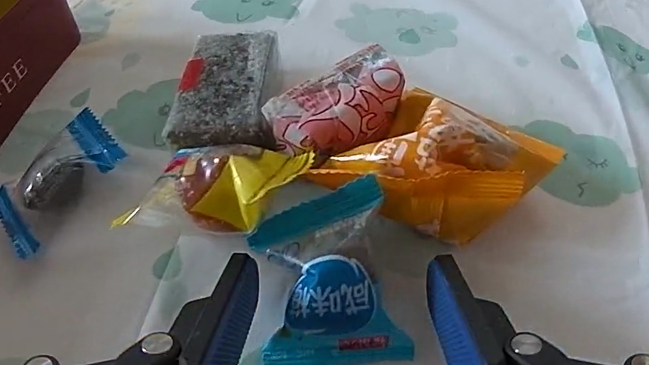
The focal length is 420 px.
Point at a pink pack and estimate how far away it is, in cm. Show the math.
Pixel: (342, 110)
Opposite edges: (276, 145), (405, 76)
Apparent size = √((405 − 276)² + (145 − 76)²) = 146 px
Physical size ≈ 5.2 cm
Depth = focal length × physical size / apparent size = 420 × 5.2 / 146 = 15.0 cm
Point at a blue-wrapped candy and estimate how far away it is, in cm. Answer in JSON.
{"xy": [332, 311], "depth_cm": 10.4}
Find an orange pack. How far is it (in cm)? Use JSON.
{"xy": [451, 171], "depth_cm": 12.2}
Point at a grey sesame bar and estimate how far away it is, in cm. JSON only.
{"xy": [222, 89], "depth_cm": 15.0}
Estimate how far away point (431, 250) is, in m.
0.139
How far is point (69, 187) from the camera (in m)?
0.143
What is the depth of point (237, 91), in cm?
15.0
